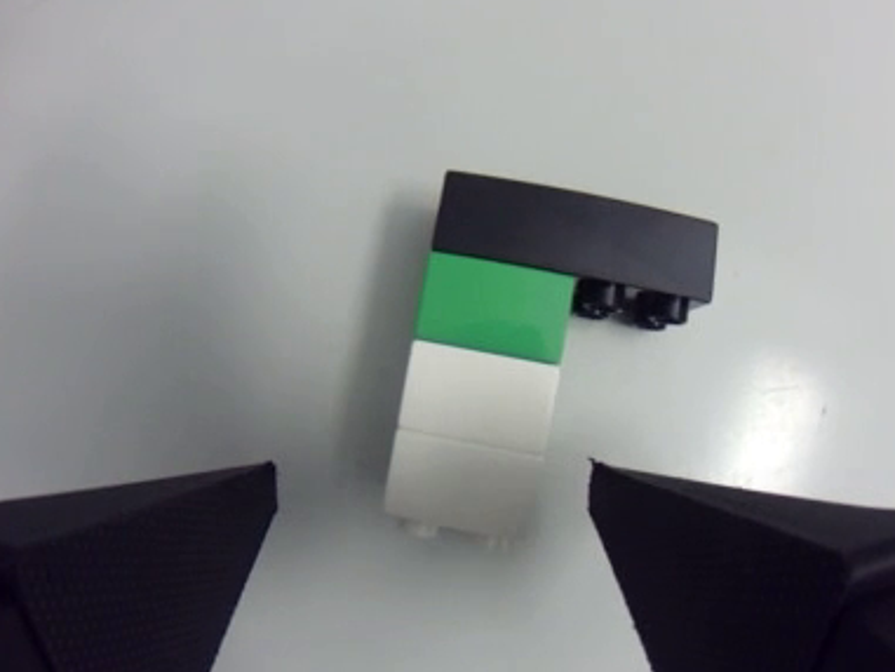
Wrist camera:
The green brick is roughly 19 millimetres across.
From one end to the other, the green brick is roughly 31 millimetres.
Judging by eye, the green brick is 113 millimetres from the camera.
